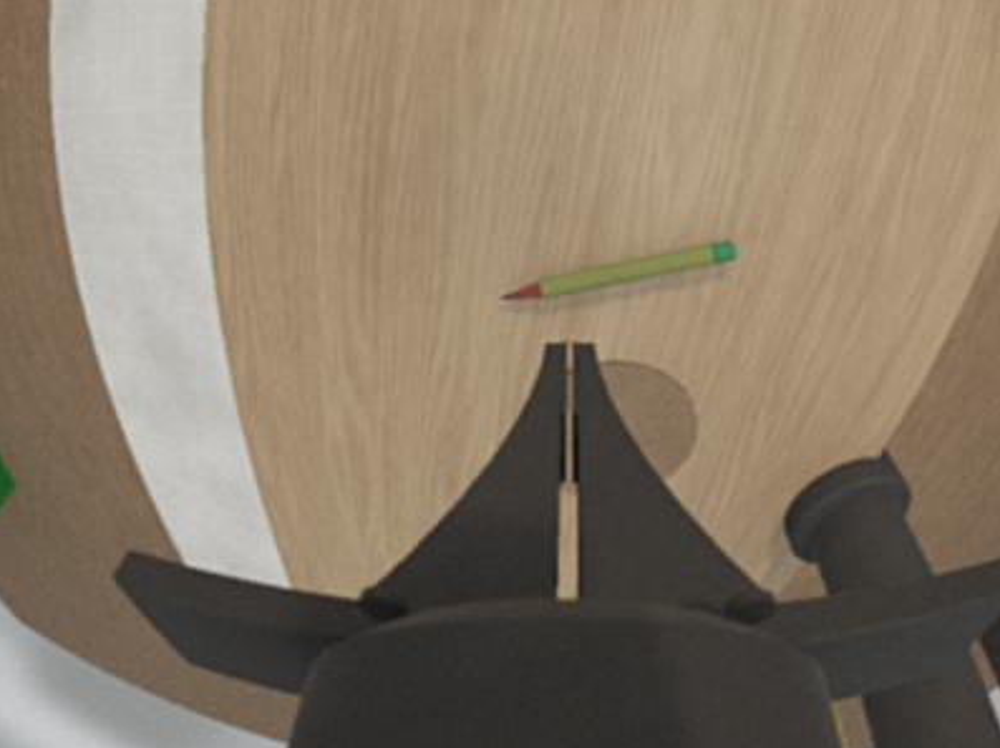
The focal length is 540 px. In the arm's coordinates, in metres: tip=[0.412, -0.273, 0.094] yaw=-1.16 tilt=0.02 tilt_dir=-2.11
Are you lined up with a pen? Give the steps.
Pen: pixel (628, 270)
Going straight down, the gripper lands at: (566, 205)
Error right in the picture ≈ 0.026 m
Error up in the picture ≈ -0.025 m
Picture right, in the arm's axes = (cos(yaw), sin(yaw)) = (cos(-1.16), sin(-1.16)) = (0.399, -0.917)
Picture up, in the arm's axes = (-sin(yaw), cos(yaw)) = (0.917, 0.399)
Move = error right · picture right + error up · picture up = 0.026 · (0.399, -0.917) + (-0.025) · (0.917, 0.399) = (-0.013, -0.034) m
New position = tip + move = (0.412, -0.273) + (-0.013, -0.034) = (0.399, -0.307) m
Length of the move = √((-0.013)² + (-0.034)²) = 0.036 m
Lined up (within 0.02 m)? 0.036 ≥ 0.02, so no
